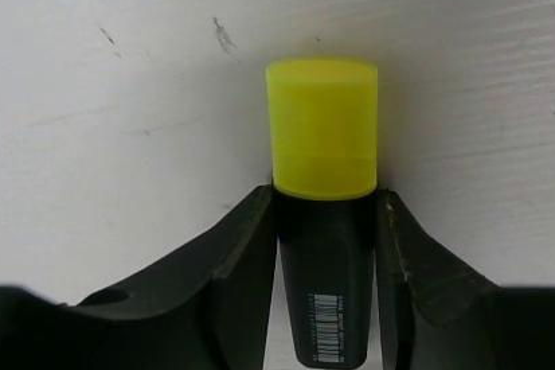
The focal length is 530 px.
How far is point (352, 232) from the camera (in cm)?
13.7
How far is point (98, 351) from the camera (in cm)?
4.9
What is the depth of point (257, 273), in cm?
12.2
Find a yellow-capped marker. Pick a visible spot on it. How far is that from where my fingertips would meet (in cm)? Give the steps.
Where the fingertips would meet: at (326, 200), depth ~ 14.9 cm
Yellow-capped marker: at (321, 98), depth ~ 11.9 cm
Forward = object depth - fingertip depth = 11.9 - 14.9 = -3.0 cm
Right of the fingertips ~ 0.0 cm
Down from the fingertips ~ -2.6 cm
Total distance = sqrt(forward**2 + right**2 + down**2) = sqrt((-3.0)**2 + 0.0**2 + (-2.6)**2) = 4.0 cm
